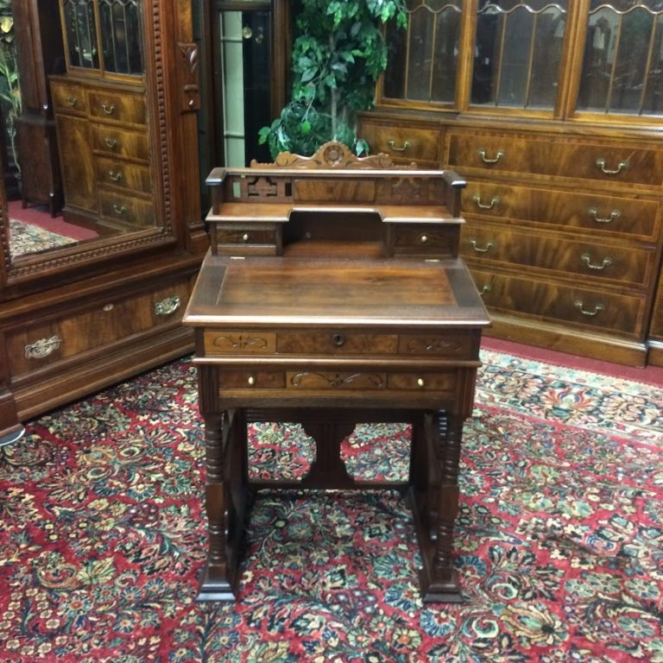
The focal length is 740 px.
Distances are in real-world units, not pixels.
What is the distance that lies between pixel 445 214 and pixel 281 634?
127 cm

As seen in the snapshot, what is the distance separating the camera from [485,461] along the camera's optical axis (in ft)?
9.36

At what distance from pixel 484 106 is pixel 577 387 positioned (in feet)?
5.04

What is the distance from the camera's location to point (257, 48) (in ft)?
14.3

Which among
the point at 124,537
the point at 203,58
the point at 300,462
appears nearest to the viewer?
the point at 124,537

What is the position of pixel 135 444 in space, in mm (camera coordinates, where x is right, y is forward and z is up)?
(-771, 2936, -444)

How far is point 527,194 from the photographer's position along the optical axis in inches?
150

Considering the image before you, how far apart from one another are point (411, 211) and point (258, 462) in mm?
1173

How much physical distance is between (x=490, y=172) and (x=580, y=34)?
2.49 ft

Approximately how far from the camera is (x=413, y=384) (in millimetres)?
1896

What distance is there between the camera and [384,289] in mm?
1997

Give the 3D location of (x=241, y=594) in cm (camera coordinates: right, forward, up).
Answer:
(-26, 216, -76)

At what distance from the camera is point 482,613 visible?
82.4 inches

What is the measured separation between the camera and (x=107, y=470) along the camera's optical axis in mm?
2758

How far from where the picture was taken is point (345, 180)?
2.29 meters

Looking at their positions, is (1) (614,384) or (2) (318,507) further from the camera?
(1) (614,384)

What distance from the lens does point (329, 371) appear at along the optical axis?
6.15 ft

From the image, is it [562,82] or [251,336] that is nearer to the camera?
[251,336]

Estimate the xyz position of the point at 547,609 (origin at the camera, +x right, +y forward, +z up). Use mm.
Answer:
(613, 2109, -789)

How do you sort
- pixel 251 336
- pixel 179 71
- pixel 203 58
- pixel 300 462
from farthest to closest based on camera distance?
pixel 203 58, pixel 179 71, pixel 300 462, pixel 251 336

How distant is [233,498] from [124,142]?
1779 millimetres

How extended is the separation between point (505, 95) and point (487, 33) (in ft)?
1.06
